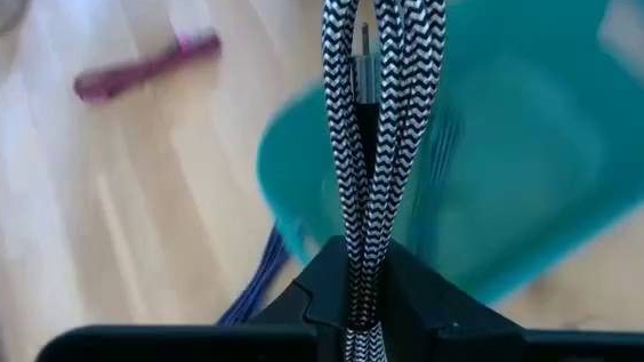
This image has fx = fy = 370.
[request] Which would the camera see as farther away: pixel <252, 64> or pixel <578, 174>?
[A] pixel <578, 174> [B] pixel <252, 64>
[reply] B
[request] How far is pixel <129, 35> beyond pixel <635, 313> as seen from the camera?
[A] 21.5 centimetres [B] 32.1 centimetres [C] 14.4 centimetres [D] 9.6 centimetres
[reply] C
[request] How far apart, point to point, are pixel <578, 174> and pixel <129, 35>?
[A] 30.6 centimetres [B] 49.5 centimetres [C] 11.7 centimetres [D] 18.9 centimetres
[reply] B
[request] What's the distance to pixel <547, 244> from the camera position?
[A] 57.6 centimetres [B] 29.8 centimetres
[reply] B
